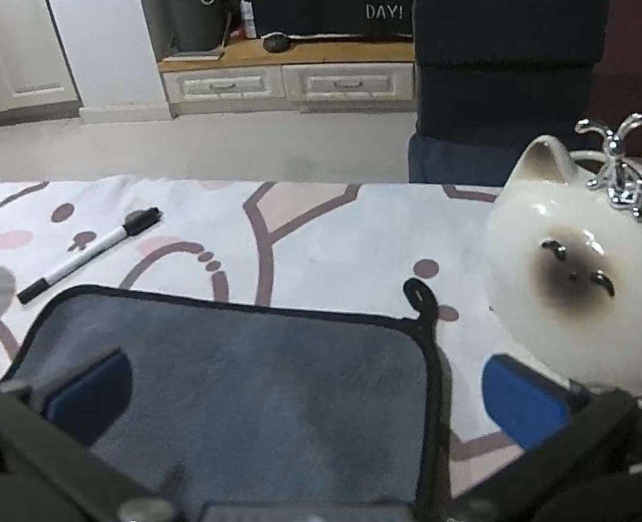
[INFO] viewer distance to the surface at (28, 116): 8 ft.
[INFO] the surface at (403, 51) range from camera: 6 ft.
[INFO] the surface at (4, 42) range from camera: 7 ft.
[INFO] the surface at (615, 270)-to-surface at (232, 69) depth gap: 6 ft.
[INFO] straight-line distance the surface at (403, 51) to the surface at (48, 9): 5 ft.
